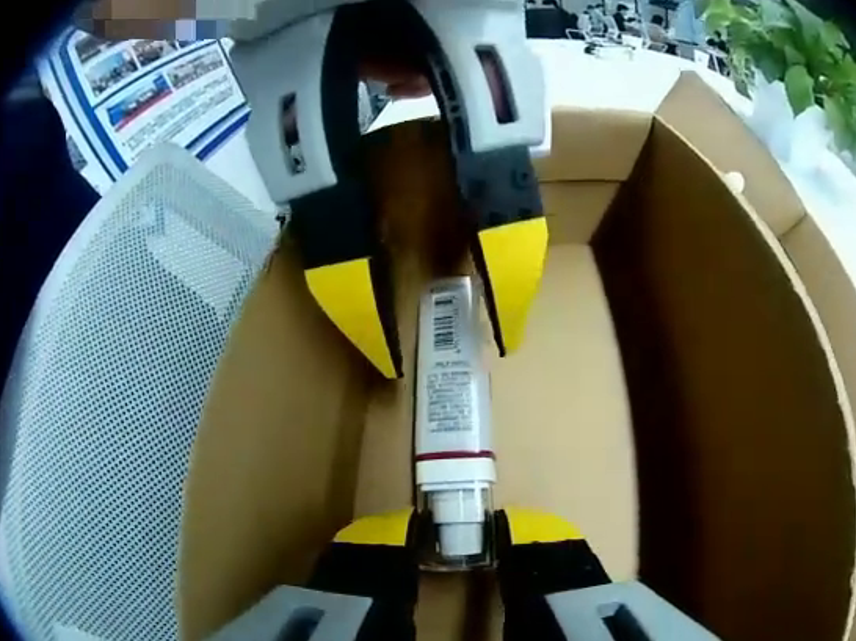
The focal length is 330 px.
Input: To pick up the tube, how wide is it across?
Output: 1.1 inches.
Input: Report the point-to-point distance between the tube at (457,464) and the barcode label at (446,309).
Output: 2.7 inches.
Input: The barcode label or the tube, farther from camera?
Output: The barcode label.
